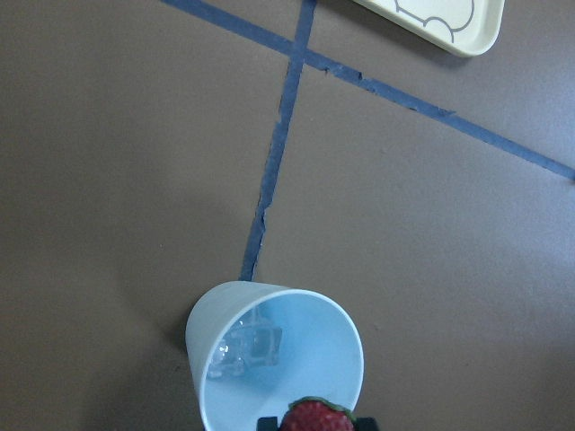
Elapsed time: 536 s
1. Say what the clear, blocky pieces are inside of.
The white cup
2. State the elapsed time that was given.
536 s
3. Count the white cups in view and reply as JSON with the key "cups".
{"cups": 1}
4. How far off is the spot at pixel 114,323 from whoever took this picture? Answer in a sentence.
The spot at pixel 114,323 has a depth from the camera of 0.226 m.
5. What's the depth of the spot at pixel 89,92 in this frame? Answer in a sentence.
The camera is separated from the spot at pixel 89,92 by 0.217 m.
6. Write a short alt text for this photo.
White cup on a taped tabletop
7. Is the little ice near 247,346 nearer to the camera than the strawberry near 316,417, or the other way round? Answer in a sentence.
Looking at the strawberry near 316,417 and the little ice near 247,346, what sits nearer the lens is the strawberry.
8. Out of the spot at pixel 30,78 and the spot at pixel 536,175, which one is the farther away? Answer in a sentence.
For the spot at pixel 30,78 versus the spot at pixel 536,175, the deeper object is the spot at pixel 536,175.
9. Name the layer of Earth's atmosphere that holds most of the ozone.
The stratosphere
